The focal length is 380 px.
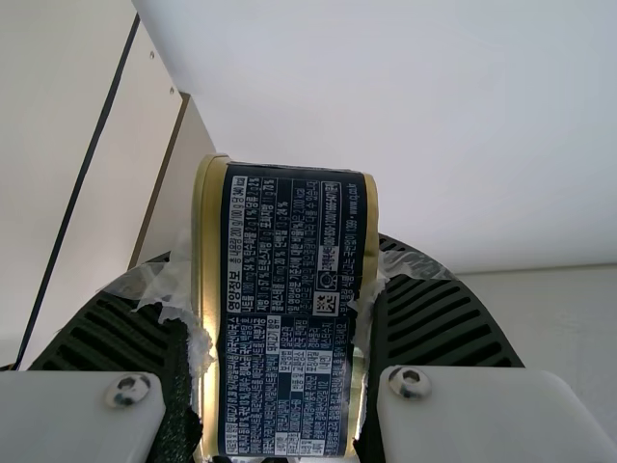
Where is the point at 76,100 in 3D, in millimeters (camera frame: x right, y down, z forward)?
(-338, -181, 543)

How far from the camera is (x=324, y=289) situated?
10.0 cm

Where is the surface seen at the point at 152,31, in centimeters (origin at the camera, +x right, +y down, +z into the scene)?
(-29.7, -36.9, 71.0)

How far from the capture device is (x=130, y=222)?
2.617ft

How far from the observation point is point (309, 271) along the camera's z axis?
9.9cm

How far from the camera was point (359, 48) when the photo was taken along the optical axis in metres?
0.656

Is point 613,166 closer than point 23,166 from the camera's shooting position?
No

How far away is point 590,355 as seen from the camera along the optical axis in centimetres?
134.4

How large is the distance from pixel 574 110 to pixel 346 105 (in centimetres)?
43.8

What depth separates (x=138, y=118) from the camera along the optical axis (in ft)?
2.378

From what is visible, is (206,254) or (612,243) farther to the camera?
(612,243)

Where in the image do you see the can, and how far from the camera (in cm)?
[294,309], 10.1 cm

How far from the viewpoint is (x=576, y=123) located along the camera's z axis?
0.742 meters

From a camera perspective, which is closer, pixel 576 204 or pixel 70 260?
pixel 70 260

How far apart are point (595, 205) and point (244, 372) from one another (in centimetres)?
121.7

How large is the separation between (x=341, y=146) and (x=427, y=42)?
1.185 ft

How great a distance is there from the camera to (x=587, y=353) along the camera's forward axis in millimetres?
1352

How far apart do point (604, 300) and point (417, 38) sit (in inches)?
51.99
